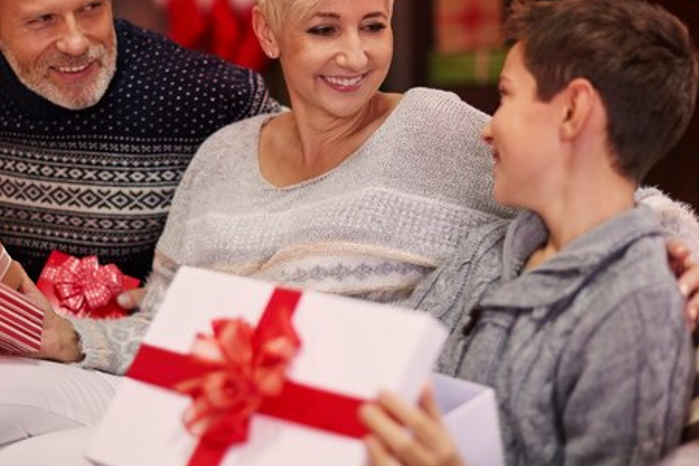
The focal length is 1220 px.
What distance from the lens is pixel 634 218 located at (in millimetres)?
1447

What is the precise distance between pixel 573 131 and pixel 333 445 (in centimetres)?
49

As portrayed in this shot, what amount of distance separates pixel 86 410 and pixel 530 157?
0.84 meters

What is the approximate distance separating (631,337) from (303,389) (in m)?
0.37

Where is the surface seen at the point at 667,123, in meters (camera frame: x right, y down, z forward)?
(0.38, -0.13, 1.48)

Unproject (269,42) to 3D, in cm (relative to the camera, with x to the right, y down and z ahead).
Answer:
(-13, -31, 201)

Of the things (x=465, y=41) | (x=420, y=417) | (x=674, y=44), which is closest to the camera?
(x=420, y=417)

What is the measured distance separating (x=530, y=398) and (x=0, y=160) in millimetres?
1342

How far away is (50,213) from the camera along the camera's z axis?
2346 mm

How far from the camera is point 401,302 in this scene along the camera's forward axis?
1.83 m

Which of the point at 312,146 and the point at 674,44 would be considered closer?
the point at 674,44

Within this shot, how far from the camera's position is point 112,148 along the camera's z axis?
2289 mm

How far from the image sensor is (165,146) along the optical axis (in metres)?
2.28

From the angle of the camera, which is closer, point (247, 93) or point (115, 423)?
point (115, 423)

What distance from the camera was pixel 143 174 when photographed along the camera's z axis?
228 cm

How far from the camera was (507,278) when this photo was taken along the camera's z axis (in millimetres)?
1618

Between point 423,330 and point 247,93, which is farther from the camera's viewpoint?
point 247,93

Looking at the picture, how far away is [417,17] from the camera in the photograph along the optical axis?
18.1 ft

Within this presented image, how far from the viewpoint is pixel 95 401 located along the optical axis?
1922 millimetres

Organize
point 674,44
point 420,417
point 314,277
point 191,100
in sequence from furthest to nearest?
point 191,100
point 314,277
point 674,44
point 420,417

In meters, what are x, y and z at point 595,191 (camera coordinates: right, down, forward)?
(0.30, -0.05, 1.49)

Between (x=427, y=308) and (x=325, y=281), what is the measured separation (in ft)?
0.66

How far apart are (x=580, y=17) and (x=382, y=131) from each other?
50 cm
